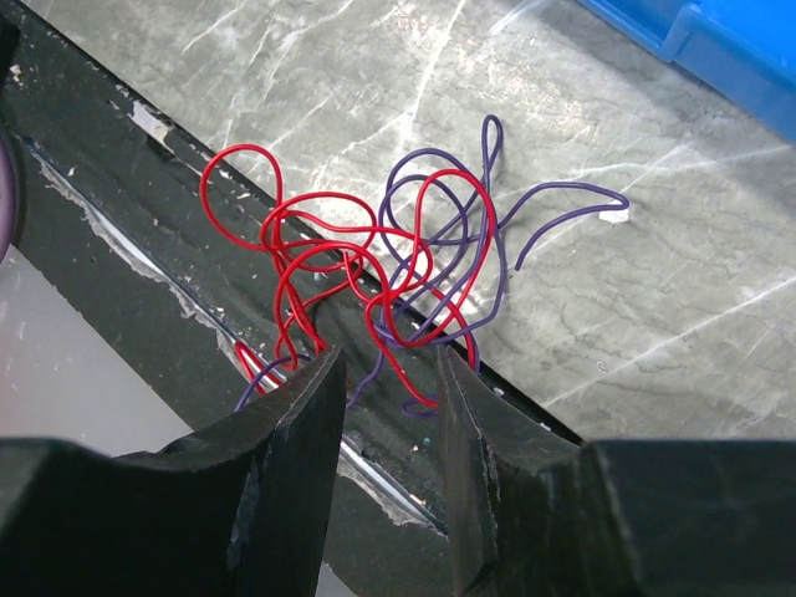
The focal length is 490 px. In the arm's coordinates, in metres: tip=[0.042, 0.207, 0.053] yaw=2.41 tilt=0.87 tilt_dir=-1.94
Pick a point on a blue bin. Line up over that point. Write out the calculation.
Blue bin: at (736, 44)
Where the gripper would land: (436, 337)
Error right in the picture: about 0.086 m
Error up in the picture: about 0.077 m
Picture right, in the arm's axes = (cos(yaw), sin(yaw)) = (cos(2.41), sin(2.41)) = (-0.744, 0.668)
Picture up, in the arm's axes = (-sin(yaw), cos(yaw)) = (-0.668, -0.744)
Move = error right * picture right + error up * picture up = 0.086 * (-0.744, 0.668) + 0.077 * (-0.668, -0.744) = (-0.115, 0.000) m
Goal = tip + move = (0.042, 0.207) + (-0.115, 0.000) = (-0.073, 0.207) m
Distance to move = sqrt((-0.115)^2 + 0.000^2) = 0.115 m
Lined up already (within 0.02 m)? 0.115 >= 0.02, so no
